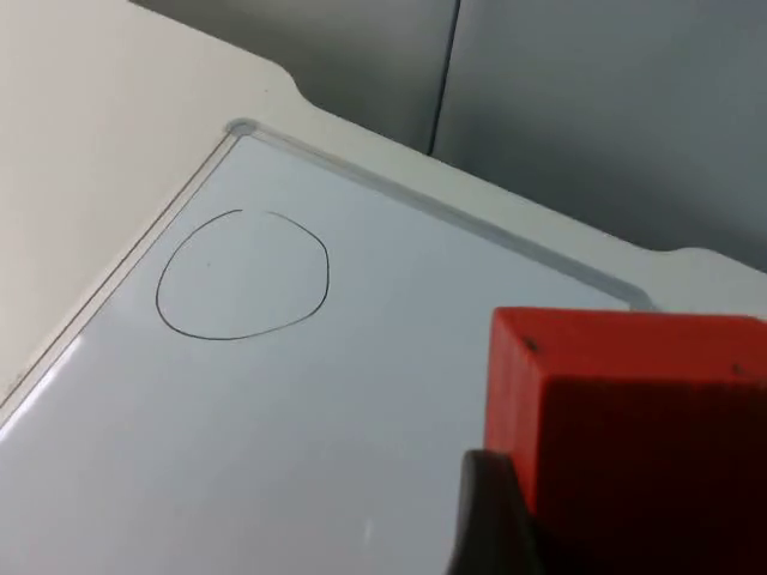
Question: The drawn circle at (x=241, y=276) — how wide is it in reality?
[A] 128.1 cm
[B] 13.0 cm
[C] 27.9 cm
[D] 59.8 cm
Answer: [B]

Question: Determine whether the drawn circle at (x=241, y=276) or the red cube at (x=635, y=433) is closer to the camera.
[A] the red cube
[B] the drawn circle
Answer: [A]

